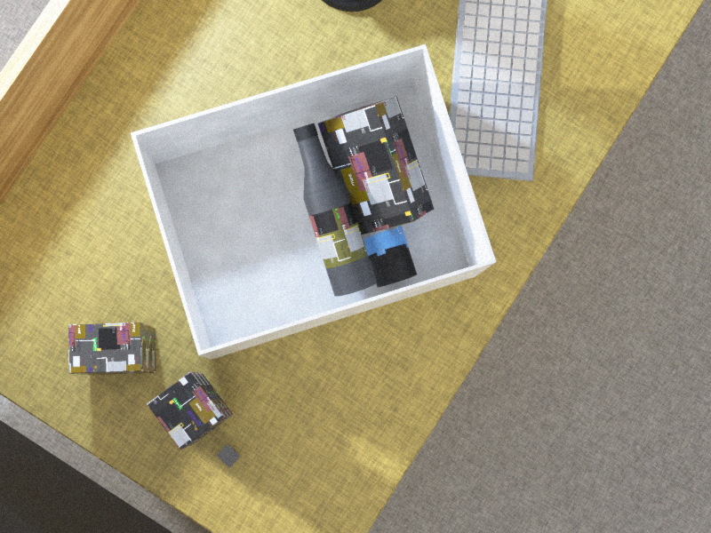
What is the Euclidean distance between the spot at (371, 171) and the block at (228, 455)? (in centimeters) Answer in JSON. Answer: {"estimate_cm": 45}
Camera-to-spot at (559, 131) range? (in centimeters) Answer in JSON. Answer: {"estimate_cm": 195}
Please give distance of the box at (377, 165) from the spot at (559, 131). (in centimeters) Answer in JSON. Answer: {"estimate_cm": 34}
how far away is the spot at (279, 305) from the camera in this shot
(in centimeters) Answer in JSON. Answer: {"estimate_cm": 191}
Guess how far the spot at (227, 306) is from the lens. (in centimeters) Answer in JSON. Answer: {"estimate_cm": 191}
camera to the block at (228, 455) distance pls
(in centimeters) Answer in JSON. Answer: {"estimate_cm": 188}
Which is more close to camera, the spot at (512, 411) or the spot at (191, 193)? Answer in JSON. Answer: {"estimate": "spot at (191, 193)"}
